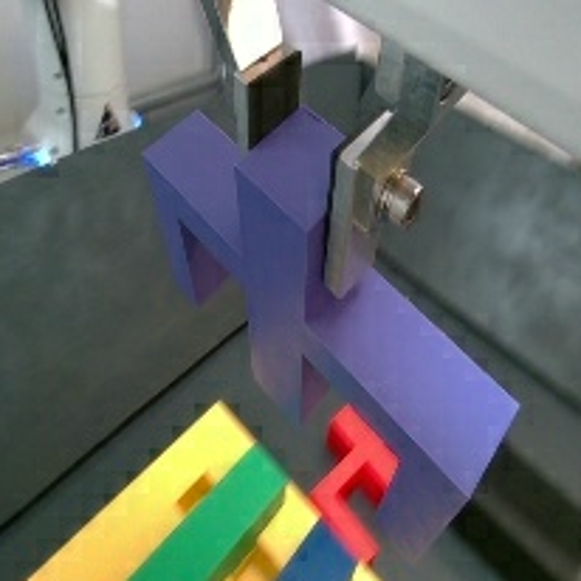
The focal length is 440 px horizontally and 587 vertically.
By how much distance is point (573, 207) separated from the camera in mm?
588

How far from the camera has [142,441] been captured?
44.3 cm

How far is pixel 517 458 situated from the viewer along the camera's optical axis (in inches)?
17.69

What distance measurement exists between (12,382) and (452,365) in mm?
386

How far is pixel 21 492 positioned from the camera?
37.7cm

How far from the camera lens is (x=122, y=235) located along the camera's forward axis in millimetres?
460

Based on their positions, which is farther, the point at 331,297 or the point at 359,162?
the point at 331,297

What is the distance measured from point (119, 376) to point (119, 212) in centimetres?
12.8

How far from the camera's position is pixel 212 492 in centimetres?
33.3

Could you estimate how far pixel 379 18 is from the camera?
2.98 inches

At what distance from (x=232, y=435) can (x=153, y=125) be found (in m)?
0.273

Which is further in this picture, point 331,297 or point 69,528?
point 69,528

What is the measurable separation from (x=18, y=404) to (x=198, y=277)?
0.268 meters

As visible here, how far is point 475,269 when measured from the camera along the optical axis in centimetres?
62.3

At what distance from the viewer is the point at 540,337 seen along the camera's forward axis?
0.577 meters

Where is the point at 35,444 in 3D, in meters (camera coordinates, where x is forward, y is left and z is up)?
(0.389, 0.233, -0.105)

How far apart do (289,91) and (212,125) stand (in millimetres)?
66

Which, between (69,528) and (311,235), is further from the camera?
(69,528)

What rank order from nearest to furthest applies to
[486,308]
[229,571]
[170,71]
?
[229,571] → [486,308] → [170,71]

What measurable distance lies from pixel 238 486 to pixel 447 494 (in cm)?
23.5

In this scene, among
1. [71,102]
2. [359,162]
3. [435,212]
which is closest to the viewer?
[359,162]

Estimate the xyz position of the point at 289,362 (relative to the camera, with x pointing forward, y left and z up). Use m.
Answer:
(0.172, 0.001, -0.021)

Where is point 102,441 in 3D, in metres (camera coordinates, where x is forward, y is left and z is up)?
(0.433, 0.189, -0.114)
